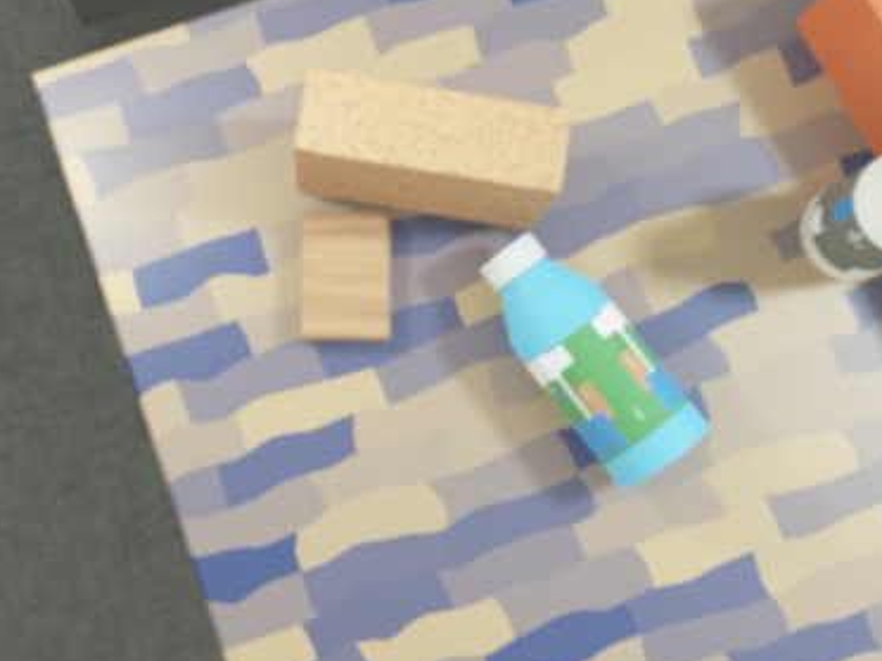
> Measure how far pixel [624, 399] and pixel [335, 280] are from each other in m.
0.151
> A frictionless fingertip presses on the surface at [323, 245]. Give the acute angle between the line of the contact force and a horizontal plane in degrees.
90
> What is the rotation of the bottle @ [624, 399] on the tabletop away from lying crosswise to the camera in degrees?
53
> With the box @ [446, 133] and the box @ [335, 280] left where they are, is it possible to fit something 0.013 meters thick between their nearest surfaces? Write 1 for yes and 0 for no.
0
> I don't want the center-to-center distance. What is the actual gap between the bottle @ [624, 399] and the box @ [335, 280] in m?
0.045
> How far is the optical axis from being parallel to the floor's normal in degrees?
8
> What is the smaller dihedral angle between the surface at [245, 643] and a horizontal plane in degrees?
0
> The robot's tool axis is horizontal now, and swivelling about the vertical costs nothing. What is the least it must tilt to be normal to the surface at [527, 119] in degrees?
90
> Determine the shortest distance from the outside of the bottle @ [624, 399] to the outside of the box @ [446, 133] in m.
0.007
